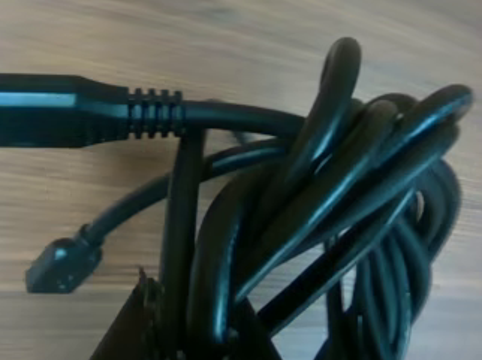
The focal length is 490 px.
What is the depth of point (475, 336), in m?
0.282
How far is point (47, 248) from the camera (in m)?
0.174
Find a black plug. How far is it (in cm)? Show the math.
Location: (66, 262)
Edge pixels: (37, 291), (90, 239)
Size in pixels = sqrt((90 - 37)^2 + (291 - 239)^2) = 74 px
Physical size: about 2.7 cm
Distance from the camera = focal length * physical size / size in pixels = 490 * 2.7 / 74 = 17.9 cm
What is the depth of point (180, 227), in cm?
9.1
